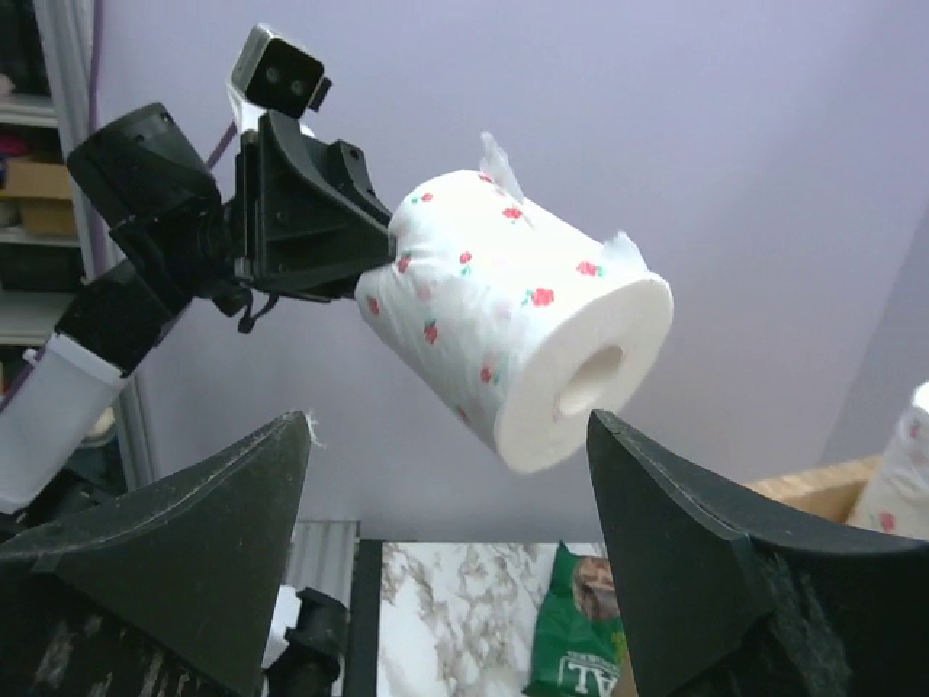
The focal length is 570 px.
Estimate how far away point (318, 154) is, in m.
0.351
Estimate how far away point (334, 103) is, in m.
0.611
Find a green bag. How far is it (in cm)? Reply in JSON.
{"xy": [578, 645], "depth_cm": 70.8}
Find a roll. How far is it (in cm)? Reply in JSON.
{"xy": [533, 325], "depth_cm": 21.7}
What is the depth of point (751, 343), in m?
0.820
